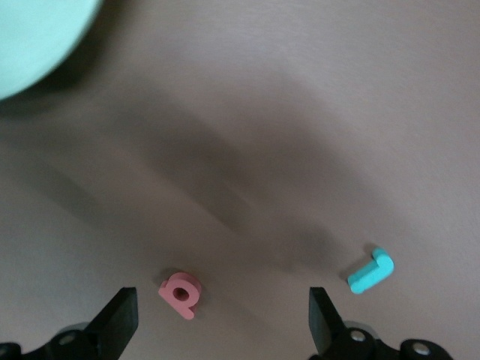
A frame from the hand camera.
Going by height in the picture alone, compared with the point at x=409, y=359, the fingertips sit higher.
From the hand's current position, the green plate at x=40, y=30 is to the left.
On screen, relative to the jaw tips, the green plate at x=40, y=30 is higher.
